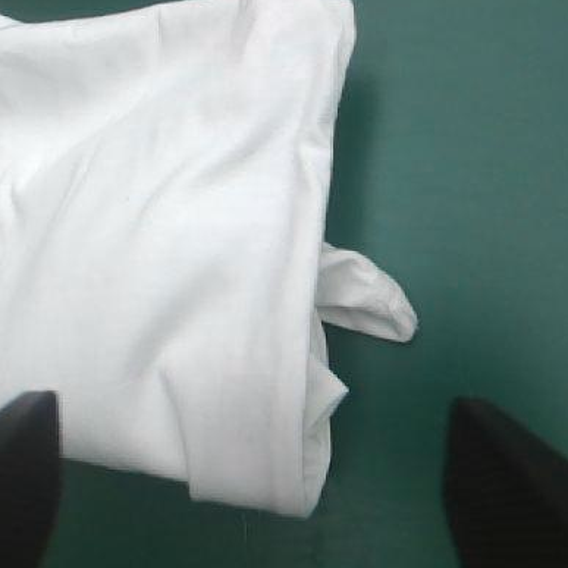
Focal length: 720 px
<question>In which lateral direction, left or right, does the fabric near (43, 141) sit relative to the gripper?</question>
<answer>Left</answer>
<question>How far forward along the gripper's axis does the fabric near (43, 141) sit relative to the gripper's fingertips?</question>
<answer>174 mm</answer>
